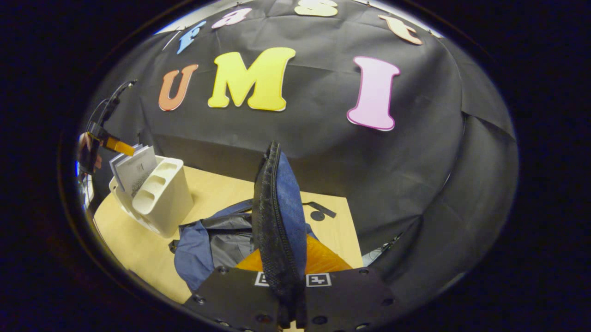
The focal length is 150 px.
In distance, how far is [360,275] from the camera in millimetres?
60

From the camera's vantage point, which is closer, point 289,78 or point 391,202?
point 289,78

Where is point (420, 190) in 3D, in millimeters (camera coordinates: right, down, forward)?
(632, 58, 556)

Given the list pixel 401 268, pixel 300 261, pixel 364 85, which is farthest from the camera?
pixel 401 268

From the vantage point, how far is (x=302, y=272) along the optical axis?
0.236 ft

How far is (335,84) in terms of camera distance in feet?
1.362

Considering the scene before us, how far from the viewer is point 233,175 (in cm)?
69.9

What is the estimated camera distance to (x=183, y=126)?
1.854ft

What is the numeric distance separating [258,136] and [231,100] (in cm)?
21.5

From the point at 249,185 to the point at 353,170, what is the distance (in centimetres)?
46.5

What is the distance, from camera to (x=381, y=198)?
2.072 ft

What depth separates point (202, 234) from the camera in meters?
0.333

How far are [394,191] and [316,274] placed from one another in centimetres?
70.0

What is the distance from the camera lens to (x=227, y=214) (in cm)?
48.0

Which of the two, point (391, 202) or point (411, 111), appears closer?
point (411, 111)

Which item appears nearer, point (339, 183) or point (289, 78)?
point (289, 78)

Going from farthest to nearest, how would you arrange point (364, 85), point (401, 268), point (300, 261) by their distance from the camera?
point (401, 268), point (364, 85), point (300, 261)

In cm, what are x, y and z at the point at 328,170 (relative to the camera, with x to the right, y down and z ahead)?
(14.4, -4.5, 61.0)

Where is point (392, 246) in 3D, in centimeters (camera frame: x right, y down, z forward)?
(59.9, 45.3, 68.9)

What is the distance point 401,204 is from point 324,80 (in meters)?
0.718

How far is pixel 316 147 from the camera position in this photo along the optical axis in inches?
21.98

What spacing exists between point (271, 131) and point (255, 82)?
23.9cm

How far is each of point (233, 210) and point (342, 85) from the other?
0.636 metres
